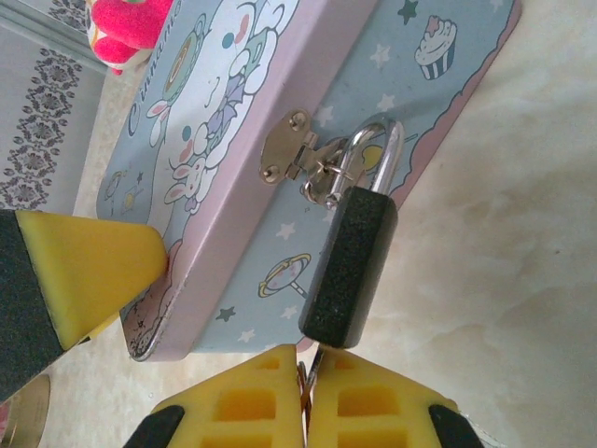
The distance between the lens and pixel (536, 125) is 0.116 m.
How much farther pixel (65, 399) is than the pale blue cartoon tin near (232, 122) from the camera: 0.314 m.
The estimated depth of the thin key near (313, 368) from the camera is 0.078 m.
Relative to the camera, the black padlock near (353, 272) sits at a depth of 0.068 m.
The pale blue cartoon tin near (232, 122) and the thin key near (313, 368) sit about 0.069 m from each other.
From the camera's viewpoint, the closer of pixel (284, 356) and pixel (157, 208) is pixel (284, 356).
